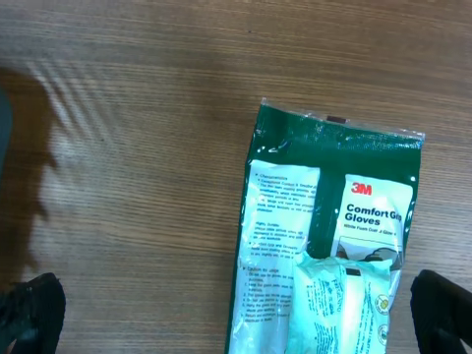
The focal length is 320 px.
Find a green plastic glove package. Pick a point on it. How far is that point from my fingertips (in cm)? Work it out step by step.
Where the fingertips would meet: pixel (243, 290), depth ~ 9.5 cm
Green plastic glove package: pixel (333, 167), depth ~ 23.5 cm
Forward = object depth - fingertip depth = 23.5 - 9.5 = 14.0 cm
Right of the fingertips ~ 6.5 cm
Down from the fingertips ~ -4.1 cm
Straight-line distance = sqrt(forward**2 + right**2 + down**2) = sqrt(14.0**2 + 6.5**2 + (-4.1)**2) = 16.0 cm
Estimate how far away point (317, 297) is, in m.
0.204
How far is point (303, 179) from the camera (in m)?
0.233
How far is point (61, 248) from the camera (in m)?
0.228
